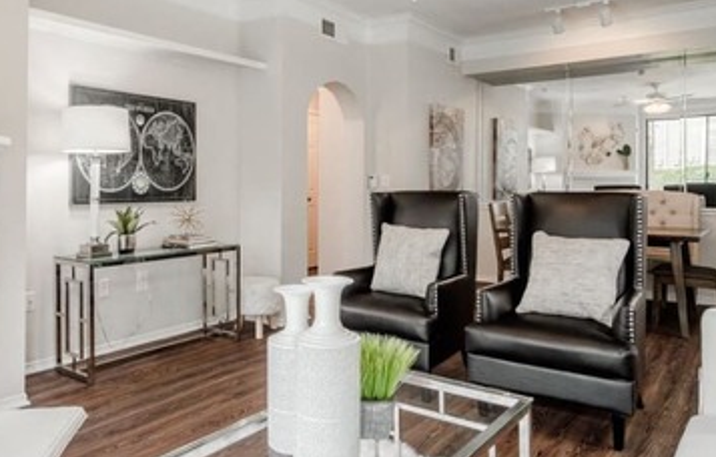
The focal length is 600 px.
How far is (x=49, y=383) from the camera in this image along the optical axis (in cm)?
328

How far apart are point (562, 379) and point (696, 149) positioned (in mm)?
3702

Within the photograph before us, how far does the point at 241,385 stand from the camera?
3.35 meters

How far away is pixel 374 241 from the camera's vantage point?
13.1 ft

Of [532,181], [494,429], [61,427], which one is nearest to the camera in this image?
[494,429]

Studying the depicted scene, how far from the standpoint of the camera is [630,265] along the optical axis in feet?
10.1

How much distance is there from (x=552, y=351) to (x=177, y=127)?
2.85m

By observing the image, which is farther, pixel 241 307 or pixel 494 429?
pixel 241 307

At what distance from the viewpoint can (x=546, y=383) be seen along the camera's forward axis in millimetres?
2745

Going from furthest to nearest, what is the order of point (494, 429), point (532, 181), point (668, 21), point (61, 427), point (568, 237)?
1. point (532, 181)
2. point (668, 21)
3. point (568, 237)
4. point (61, 427)
5. point (494, 429)

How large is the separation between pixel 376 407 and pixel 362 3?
396 centimetres

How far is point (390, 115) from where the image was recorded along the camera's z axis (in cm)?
544

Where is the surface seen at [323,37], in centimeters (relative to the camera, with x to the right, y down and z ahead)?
(-29, -160, 486)

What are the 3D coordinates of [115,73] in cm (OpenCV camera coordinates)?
(-157, -101, 370)

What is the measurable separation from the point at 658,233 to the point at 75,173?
4.22m

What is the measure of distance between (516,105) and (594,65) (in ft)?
3.46

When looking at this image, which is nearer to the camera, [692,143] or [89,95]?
[89,95]

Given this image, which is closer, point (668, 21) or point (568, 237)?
point (568, 237)

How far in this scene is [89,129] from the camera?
10.3ft

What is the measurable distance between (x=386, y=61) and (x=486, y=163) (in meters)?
1.81

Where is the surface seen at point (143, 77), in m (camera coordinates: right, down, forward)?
(-1.46, -1.03, 3.89)

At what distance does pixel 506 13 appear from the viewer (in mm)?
5147

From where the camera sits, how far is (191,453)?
5.23 ft
